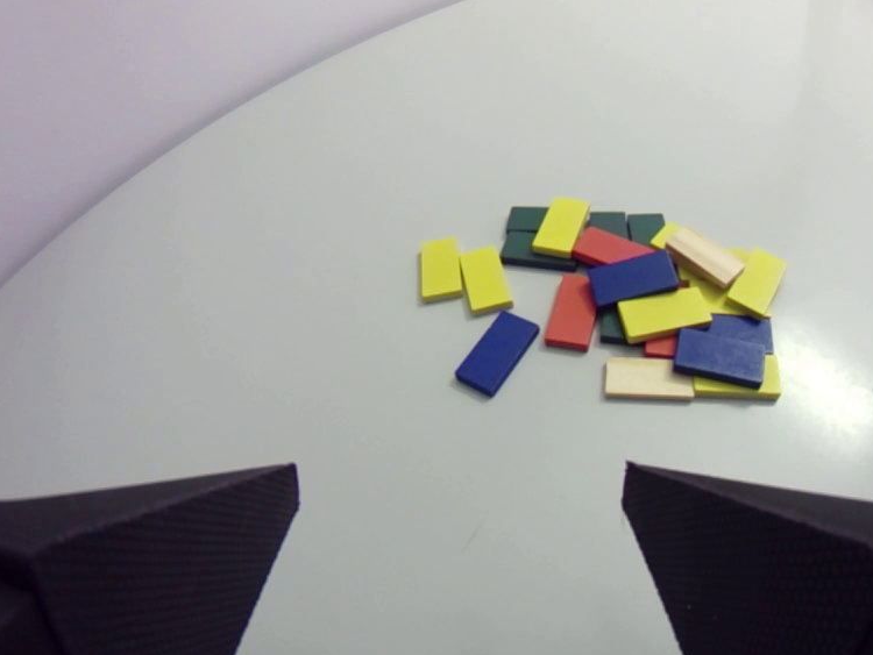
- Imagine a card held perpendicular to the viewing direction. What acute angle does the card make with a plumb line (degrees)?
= 50
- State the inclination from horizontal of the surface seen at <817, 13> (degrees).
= 0
